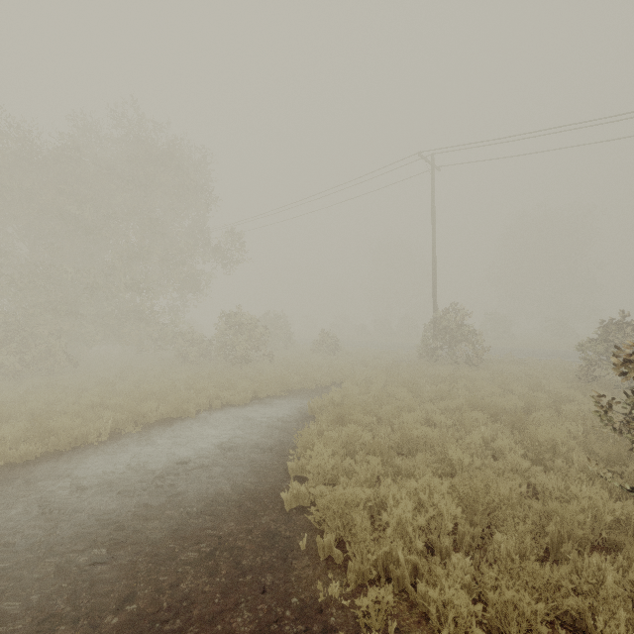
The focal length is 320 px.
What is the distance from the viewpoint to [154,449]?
7.68m

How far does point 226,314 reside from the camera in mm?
18250

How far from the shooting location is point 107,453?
7.42m

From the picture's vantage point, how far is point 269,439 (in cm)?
817

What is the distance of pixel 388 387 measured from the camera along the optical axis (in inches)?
447

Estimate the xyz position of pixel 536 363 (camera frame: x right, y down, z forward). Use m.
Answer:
(12.01, 2.52, 17.34)

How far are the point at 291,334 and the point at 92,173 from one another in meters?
16.5

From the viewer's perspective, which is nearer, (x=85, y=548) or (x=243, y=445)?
(x=85, y=548)

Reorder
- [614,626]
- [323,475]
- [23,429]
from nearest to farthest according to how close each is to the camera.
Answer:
[614,626]
[323,475]
[23,429]

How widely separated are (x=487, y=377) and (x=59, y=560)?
48.1ft

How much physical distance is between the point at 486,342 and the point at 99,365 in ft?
104

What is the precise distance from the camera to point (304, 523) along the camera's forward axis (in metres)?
4.79

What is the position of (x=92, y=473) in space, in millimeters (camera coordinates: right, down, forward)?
(-4609, 3205, 6512)

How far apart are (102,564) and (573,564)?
5.70 meters

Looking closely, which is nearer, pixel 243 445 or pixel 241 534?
pixel 241 534

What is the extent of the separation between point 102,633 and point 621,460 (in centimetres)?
841

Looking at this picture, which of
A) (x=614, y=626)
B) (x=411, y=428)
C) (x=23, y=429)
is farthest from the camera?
(x=23, y=429)

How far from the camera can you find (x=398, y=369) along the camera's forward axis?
54.8 ft

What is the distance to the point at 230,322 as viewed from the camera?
18359 mm

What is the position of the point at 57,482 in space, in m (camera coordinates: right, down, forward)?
(-5.00, 3.20, 6.12)

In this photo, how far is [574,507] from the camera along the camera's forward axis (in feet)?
14.3

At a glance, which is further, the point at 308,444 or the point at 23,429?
the point at 23,429
